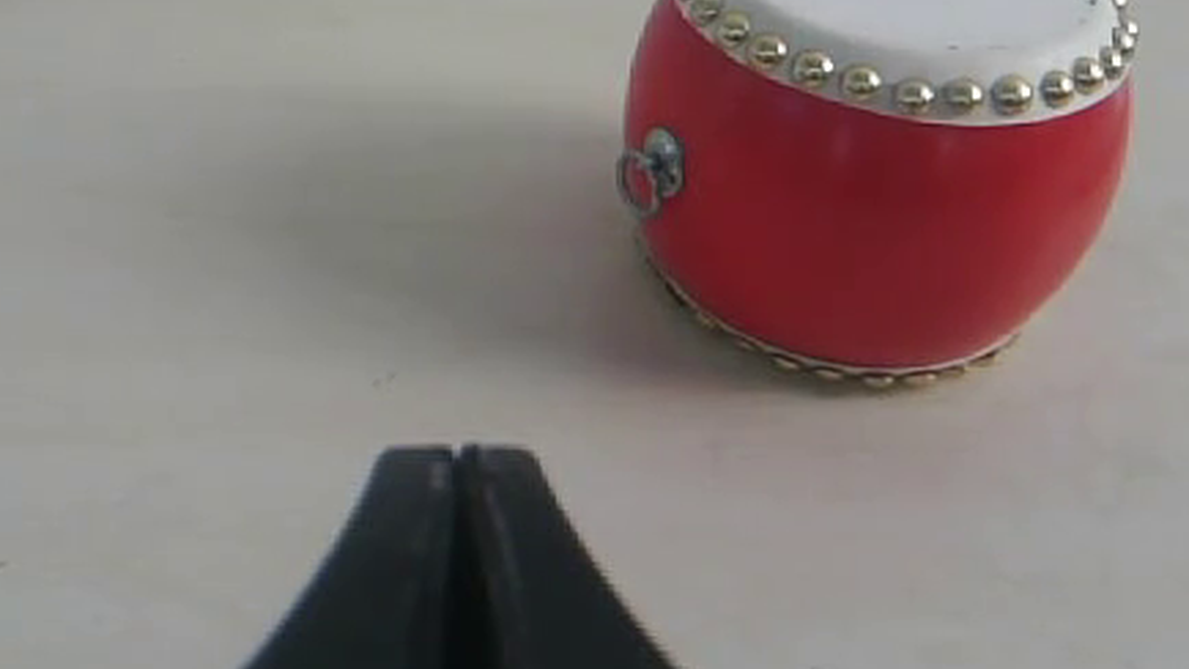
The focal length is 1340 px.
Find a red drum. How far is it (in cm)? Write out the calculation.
Pixel: (878, 108)
Edge pixels: (629, 97), (1118, 179)
Size in the image = √((1118 − 629)² + (179 − 97)²) = 496 px
Actual size ≈ 13.1 cm
Distance from the camera = focal length × actual size ÷ size in the image = 1340 × 13.1 ÷ 496 = 35.4 cm
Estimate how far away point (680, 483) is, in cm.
36.0
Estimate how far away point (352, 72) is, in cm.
52.9
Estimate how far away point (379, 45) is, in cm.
54.8
